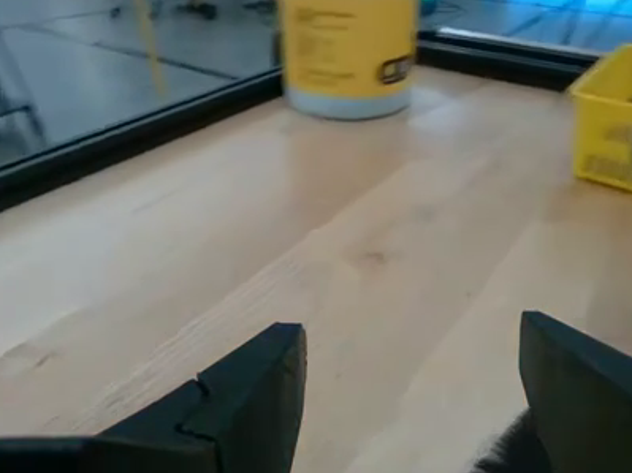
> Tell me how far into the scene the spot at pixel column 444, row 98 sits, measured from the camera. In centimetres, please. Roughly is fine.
Around 45 centimetres.
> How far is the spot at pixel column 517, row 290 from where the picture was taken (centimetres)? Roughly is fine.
23 centimetres or so.
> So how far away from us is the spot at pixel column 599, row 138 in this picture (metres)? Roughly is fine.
Estimated at 0.29 metres.
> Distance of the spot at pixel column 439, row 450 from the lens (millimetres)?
It's about 165 millimetres away.
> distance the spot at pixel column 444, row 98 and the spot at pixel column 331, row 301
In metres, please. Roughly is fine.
roughly 0.29 metres
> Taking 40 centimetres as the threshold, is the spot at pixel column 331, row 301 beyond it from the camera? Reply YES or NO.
NO
